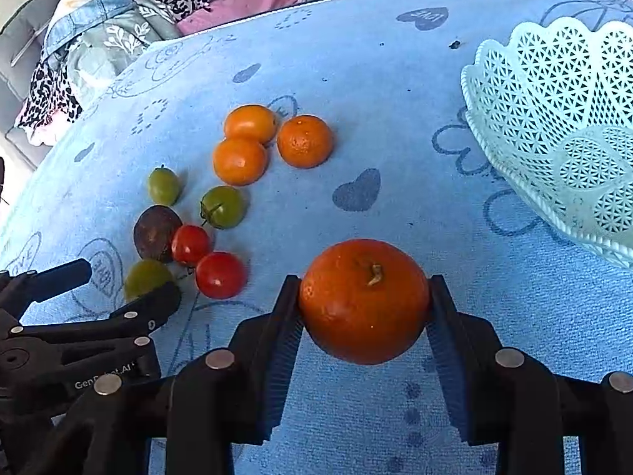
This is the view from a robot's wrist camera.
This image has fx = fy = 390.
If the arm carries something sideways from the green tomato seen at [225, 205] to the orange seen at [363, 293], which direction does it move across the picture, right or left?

right

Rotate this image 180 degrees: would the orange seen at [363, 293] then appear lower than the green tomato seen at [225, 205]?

no

